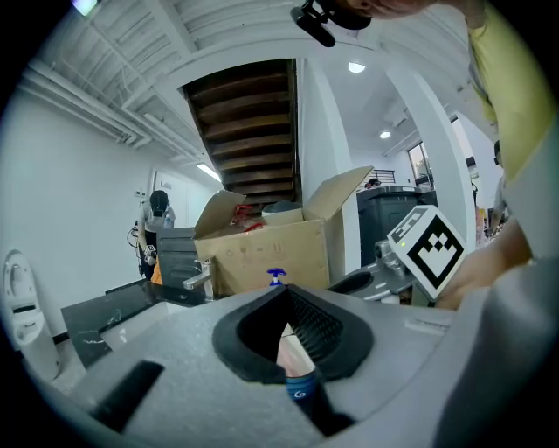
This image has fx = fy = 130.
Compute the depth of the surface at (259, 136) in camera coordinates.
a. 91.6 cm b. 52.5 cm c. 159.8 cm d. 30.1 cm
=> c
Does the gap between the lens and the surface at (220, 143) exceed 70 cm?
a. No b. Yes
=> b
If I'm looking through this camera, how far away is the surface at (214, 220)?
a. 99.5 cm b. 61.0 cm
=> b
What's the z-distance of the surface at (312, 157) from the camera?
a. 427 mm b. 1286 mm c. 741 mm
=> b
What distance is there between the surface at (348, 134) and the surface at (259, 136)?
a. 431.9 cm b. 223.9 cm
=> a
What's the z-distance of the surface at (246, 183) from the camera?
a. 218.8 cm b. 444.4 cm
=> a
